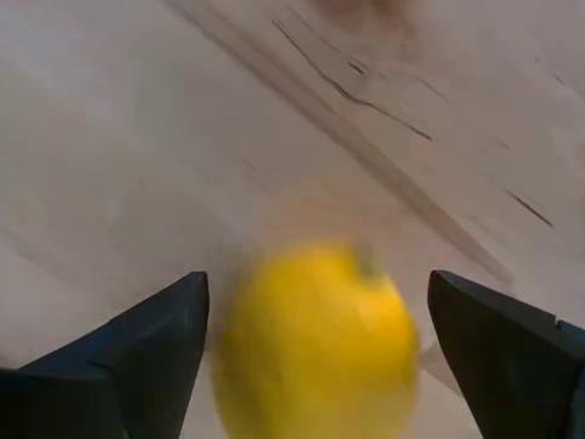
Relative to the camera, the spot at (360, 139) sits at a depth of 0.109 metres.
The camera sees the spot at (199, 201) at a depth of 0.115 metres.
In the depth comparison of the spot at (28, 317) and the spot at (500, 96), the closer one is the spot at (500, 96).
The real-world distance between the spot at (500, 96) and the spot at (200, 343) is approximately 0.099 metres.
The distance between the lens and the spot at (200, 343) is 0.095 metres.
